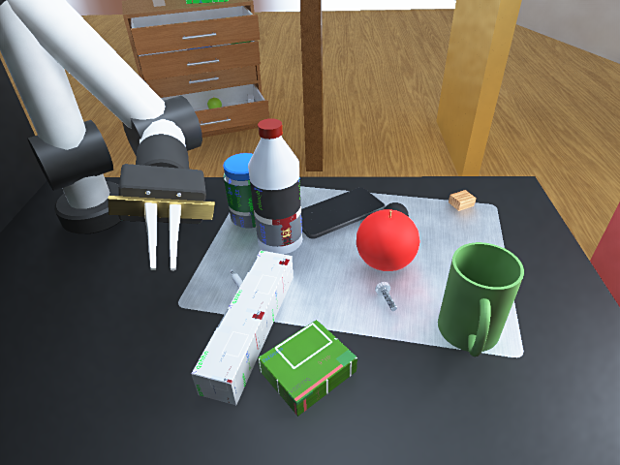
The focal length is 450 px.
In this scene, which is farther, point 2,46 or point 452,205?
point 452,205

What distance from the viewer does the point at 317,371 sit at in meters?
0.467

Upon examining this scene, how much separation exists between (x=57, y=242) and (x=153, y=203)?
26.6cm

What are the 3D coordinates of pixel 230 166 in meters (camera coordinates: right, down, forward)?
(-0.114, -0.095, 0.644)

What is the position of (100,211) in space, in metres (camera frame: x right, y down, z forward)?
(-0.318, -0.032, 0.683)

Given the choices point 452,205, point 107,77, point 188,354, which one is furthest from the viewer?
point 452,205

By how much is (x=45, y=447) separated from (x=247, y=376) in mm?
204

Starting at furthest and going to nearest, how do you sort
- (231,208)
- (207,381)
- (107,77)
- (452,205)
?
(452,205) > (231,208) > (107,77) > (207,381)

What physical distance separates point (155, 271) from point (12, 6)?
35.3 cm

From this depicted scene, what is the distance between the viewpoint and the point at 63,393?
48.5cm

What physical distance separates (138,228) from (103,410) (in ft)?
1.014

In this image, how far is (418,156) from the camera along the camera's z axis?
2.296m

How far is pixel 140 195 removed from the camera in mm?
513

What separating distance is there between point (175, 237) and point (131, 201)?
0.073 meters

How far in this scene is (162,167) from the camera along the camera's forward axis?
0.548 metres

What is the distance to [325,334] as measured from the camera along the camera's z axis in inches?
19.80

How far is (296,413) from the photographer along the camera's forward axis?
0.454m

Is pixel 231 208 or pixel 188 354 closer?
pixel 188 354

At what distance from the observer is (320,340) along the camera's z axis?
49.7 centimetres

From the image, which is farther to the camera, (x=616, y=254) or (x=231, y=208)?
(x=616, y=254)

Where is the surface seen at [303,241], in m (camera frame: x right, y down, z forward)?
(-0.009, 0.014, 0.669)

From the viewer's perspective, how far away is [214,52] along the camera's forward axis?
6.999 ft

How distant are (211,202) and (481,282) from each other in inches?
13.17
